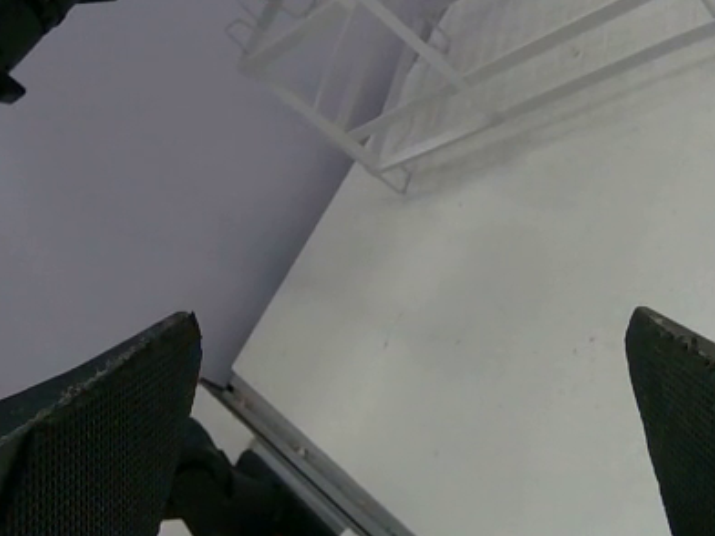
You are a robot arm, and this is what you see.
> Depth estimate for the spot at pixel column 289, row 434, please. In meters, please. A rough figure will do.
0.74 meters.
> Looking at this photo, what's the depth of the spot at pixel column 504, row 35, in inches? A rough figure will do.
32 inches.
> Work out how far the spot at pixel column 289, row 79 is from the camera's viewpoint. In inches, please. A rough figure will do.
36 inches.
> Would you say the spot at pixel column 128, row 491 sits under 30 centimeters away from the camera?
Yes.
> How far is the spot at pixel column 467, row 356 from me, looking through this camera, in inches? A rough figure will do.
23 inches.
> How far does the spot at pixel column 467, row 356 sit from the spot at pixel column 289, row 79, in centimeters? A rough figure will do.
48 centimeters.
